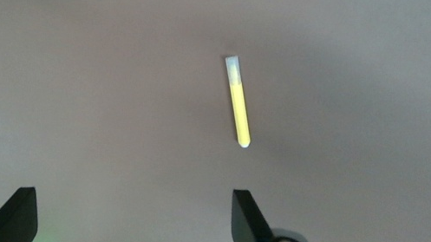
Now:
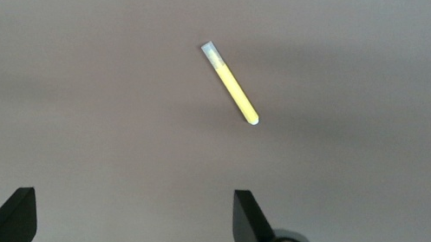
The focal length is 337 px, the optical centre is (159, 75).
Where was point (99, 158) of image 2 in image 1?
[84, 121]
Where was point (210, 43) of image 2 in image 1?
[235, 58]
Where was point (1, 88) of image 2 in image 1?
[9, 21]
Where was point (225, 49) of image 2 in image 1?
[247, 67]
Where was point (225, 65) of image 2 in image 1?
[240, 84]
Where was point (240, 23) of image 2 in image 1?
[272, 50]
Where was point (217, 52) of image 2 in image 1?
[238, 70]
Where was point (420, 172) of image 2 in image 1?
[368, 235]
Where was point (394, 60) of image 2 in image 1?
[395, 136]
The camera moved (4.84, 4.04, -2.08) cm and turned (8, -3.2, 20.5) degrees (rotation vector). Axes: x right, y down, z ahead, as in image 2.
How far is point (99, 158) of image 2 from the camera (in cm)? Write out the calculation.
In image 1: (84, 121)
Lens distortion: small
Corrected for the turn = (84, 121) rotated by (-8, 3.2, -20.5) degrees = (131, 189)
Parallax in x = 131 - 99 = 32 px
Pixels from centre = 131 - 159 = -28 px
Depth = (focal length * move right - pixels from centre * move ahead) / parallax = (337 * 4.84 - (-28) * (-2.08)) / 32 = (1631.08 - 58.24) / 32 = 1572.84 / 32 = 49.2 cm
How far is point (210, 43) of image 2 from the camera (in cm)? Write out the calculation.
In image 1: (235, 58)
Lens distortion: small
Corrected for the turn = (235, 58) rotated by (-8, 3.2, -20.5) degrees = (252, 75)
Parallax in x = 252 - 210 = 42 px
Pixels from centre = 252 - 159 = 93 px
Depth = (focal length * move right - pixels from centre * move ahead) / parallax = (337 * 4.84 - 93 * (-2.08)) / 42 = (1631.08 - (-193.44)) / 42 = 1824.52 / 42 = 43.4 cm
